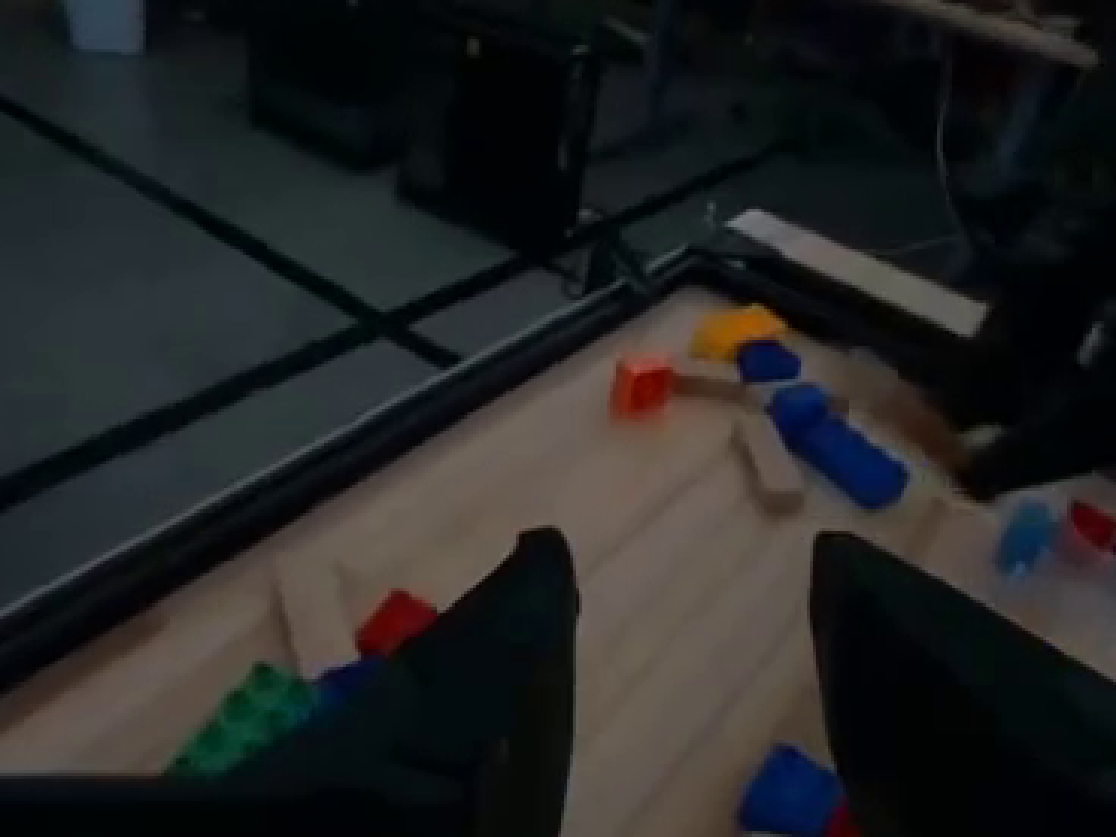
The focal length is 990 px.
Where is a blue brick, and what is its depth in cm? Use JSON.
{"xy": [793, 799], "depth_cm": 38.9}
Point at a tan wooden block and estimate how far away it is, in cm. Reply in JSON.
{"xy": [765, 453], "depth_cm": 59.4}
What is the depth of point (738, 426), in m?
0.617
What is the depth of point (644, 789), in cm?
40.4
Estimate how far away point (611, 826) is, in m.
0.389
